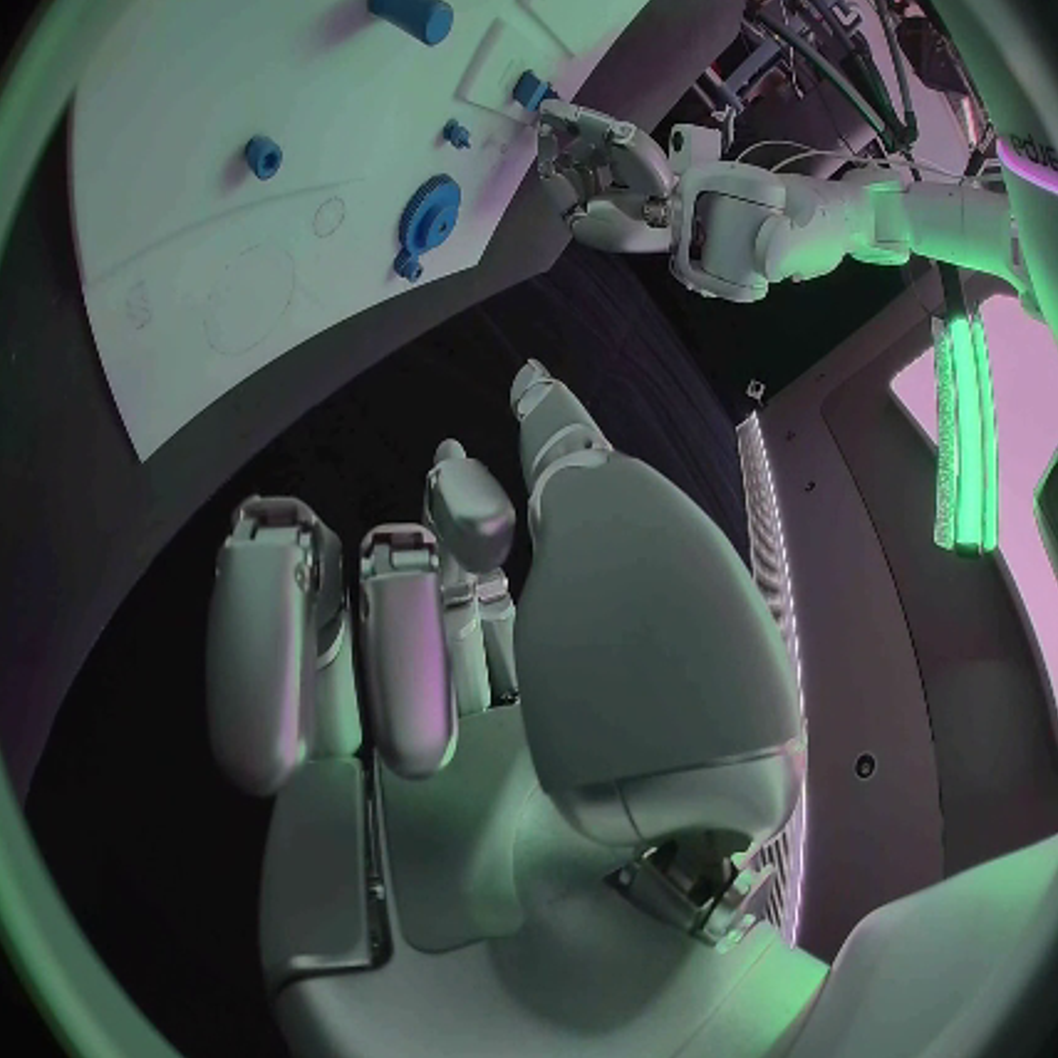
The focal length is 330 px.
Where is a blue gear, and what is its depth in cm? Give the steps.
Position in the image: (429, 216)
Edges: (402, 273), (449, 178)
Apparent span = sqrt((449 - 402)^2 + (273 - 178)^2) = 106 px
Real span: about 7.7 cm
Distance = focal length * real span / apparent span = 330 * 7.7 / 106 = 24.0 cm
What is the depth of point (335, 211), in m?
0.153
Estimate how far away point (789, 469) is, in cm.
221.9
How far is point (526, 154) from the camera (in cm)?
27.7
